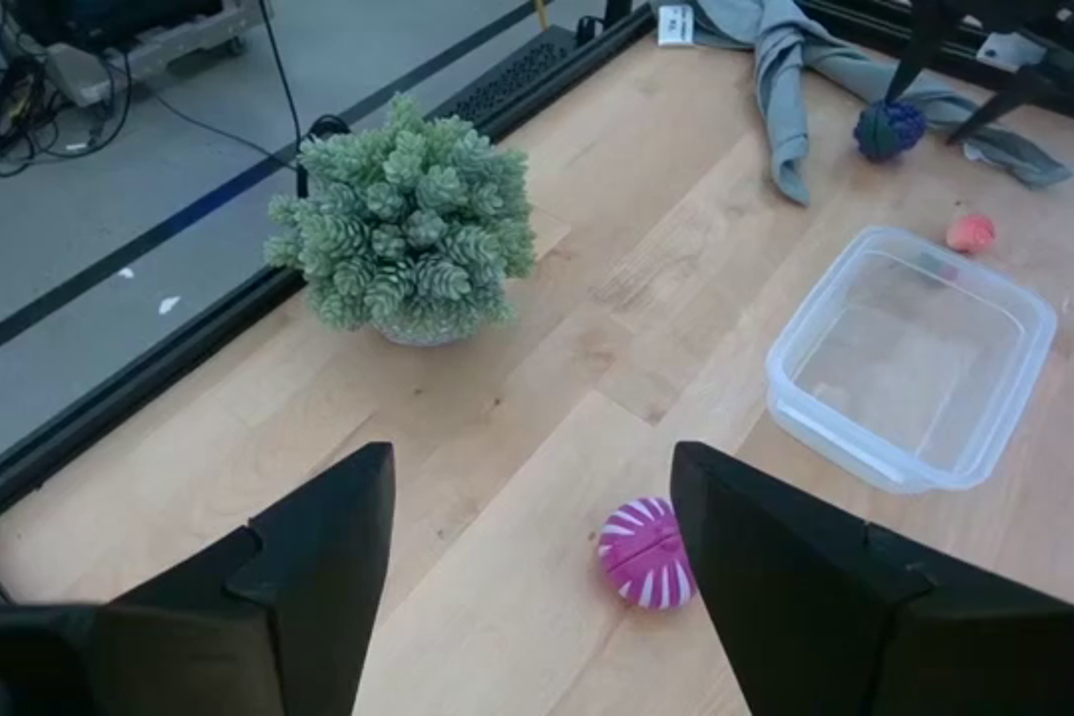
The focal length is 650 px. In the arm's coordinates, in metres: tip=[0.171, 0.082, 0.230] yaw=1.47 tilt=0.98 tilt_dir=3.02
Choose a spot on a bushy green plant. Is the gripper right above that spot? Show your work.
Bushy green plant: at (406, 239)
Going straight down, the gripper lands at: (491, 704)
Error right in the image ≈ -0.045 m
Error up in the image ≈ 0.199 m
Image right, in the arm's axes = (cos(yaw), sin(yaw)) = (cos(1.47), sin(1.47)) = (0.101, 0.995)
Image up, in the arm's axes = (-sin(yaw), cos(yaw)) = (-0.995, 0.101)
Move = error right × image right + error up × image up = -0.045 × (0.101, 0.995) + 0.199 × (-0.995, 0.101) = (-0.203, -0.025) m
Target = tip + move = (0.171, 0.082) + (-0.203, -0.025) = (-0.032, 0.057) m
Length of the move = √((-0.203)² + (-0.025)²) = 0.205 m
Lined up (within 0.02 m)? 0.205 ≥ 0.02, so no
